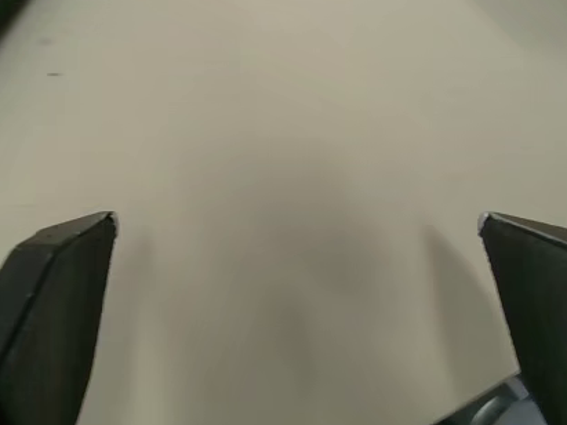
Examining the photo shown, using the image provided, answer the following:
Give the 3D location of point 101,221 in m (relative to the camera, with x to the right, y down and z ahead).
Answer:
(-0.032, 0.002, 0.095)

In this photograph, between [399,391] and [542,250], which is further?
[399,391]

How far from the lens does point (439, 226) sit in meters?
0.137

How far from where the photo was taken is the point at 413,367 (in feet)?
0.406

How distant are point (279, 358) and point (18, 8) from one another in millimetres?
129

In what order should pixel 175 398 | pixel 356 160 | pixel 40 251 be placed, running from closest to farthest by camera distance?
pixel 40 251
pixel 175 398
pixel 356 160

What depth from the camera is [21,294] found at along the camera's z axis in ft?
0.212

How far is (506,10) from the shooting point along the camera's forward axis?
0.523ft

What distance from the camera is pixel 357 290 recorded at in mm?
129

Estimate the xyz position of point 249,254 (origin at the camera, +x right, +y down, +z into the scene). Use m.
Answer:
(-0.008, 0.010, 0.131)

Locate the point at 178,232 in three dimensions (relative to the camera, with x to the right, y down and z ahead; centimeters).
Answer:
(-2.5, 0.5, 13.1)

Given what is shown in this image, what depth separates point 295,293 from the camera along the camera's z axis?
0.128m

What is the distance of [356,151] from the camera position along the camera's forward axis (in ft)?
0.472

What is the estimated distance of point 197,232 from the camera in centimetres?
13.2

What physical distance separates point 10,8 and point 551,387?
16.7cm

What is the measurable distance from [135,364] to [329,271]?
0.160ft

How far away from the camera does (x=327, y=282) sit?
13.0cm

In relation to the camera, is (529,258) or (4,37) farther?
(4,37)

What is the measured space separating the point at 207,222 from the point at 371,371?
5.1 centimetres

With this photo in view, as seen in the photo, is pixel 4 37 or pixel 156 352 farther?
pixel 4 37

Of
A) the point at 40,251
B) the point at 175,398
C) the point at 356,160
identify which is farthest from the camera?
the point at 356,160

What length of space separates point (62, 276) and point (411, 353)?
82 millimetres
